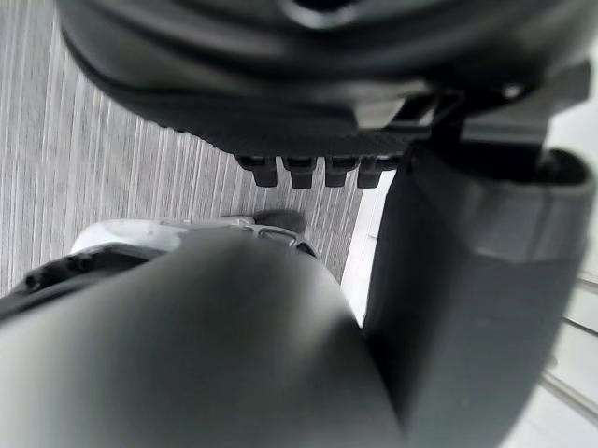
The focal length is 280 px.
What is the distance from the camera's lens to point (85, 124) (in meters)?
0.540

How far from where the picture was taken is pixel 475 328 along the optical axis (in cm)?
4.2

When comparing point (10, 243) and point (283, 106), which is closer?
point (283, 106)

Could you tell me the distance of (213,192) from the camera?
0.594 meters

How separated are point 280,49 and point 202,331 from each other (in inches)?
2.23

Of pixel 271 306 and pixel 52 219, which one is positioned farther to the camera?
pixel 52 219

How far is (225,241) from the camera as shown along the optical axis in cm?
10.7

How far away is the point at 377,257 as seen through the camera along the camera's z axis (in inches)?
2.76

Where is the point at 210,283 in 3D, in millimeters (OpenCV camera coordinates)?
(-29, 13, 80)

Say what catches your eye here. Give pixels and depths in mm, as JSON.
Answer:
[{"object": "wooden floor", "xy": [111, 168], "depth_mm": 557}]

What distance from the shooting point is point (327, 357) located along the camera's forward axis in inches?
2.44

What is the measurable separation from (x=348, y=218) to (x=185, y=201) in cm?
36.0

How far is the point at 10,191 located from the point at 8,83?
0.676ft

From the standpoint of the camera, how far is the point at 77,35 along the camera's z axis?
4.2 cm

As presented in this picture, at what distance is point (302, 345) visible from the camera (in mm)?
65

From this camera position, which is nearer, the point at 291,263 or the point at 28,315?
the point at 28,315

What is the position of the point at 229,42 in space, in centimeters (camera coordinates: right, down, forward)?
(-1.1, -2.6, 3.6)

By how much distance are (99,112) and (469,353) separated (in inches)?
28.15
